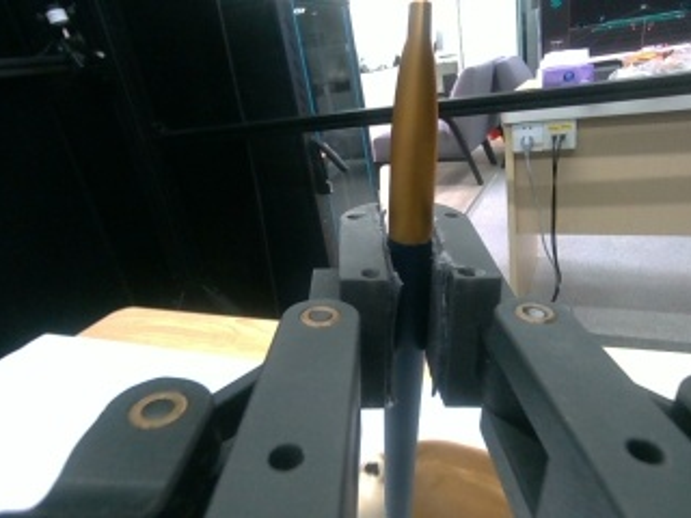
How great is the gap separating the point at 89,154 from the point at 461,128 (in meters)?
2.563

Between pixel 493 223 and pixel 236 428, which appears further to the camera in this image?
pixel 493 223

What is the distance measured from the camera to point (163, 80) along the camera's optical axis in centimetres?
133.8

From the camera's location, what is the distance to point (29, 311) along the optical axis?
4.055ft

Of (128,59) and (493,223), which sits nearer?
(128,59)

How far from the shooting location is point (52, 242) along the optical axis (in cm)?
128.5

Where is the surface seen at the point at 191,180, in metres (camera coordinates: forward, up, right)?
(1.450, 0.240, -0.468)

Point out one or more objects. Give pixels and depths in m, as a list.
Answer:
- brush (411,139): 0.089 m

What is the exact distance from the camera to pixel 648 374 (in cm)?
35.6

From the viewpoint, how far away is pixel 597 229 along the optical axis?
137.2cm

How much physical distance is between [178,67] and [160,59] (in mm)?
54

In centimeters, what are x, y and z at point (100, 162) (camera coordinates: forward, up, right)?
(136.7, 27.5, -69.8)

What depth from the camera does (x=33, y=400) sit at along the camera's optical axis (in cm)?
45.2

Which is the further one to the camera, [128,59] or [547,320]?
[128,59]

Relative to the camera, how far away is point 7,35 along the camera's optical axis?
1169 mm

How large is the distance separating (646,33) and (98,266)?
8.888 ft

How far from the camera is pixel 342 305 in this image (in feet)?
0.255
